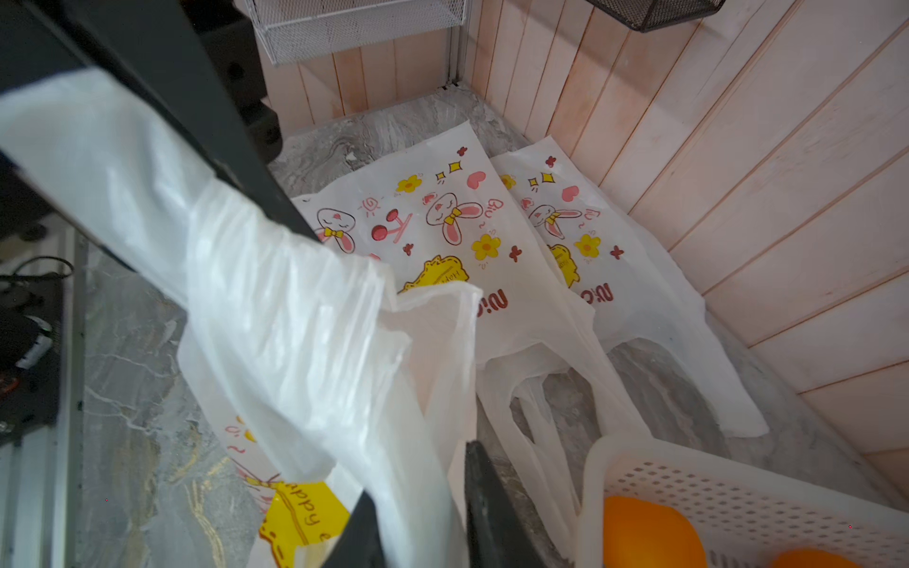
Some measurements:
Question: What's the approach distance from the fingertips to the flat bags at pixel 443,221? Roughly is fine.
Answer: 37 cm

